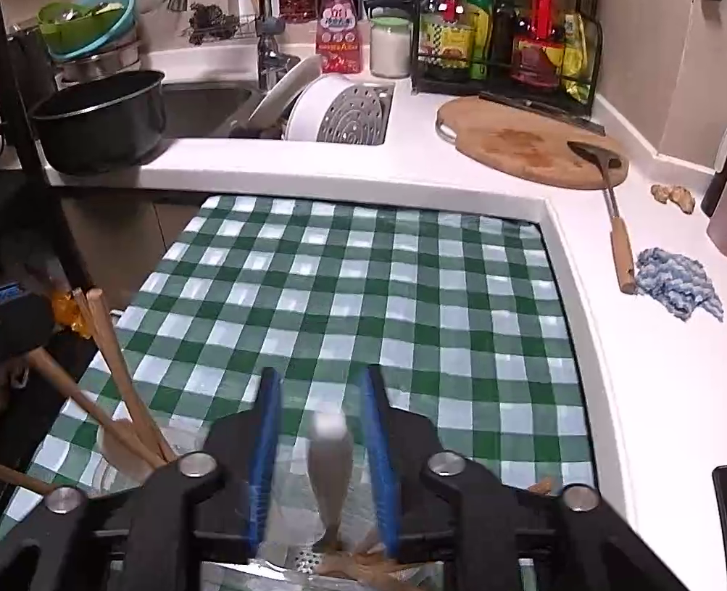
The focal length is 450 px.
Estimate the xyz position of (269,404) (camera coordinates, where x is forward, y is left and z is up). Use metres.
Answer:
(0.103, 0.022, -0.026)

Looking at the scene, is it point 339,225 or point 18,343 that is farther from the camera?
point 339,225

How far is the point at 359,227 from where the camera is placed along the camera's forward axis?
0.57m

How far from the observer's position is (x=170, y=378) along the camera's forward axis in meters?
0.39

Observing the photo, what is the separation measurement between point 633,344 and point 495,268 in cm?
20.2

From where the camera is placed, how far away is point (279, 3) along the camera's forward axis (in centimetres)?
89.9

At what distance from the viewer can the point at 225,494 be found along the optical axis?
7.4 cm

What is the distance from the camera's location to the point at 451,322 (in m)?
0.46

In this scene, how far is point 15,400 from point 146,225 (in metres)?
0.46

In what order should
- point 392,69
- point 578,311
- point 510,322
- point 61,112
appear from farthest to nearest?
point 392,69 > point 61,112 > point 510,322 > point 578,311

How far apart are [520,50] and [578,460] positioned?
0.80 metres

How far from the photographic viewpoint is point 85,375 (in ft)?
1.24

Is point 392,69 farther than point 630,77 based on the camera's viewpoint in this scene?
Yes

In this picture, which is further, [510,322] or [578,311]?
[510,322]

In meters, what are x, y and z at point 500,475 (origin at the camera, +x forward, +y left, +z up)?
(0.336, -0.115, -0.148)

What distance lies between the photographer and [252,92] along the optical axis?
0.91m

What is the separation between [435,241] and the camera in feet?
1.84

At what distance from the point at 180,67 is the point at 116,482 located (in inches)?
42.61

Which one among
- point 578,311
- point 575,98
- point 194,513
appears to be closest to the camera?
point 194,513

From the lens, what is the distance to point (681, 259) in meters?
0.42

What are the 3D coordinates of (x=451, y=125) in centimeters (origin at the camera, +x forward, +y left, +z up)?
(69.3, -15.1, 27.9)

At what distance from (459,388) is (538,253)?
25.1cm

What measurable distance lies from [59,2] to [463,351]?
4.108 ft
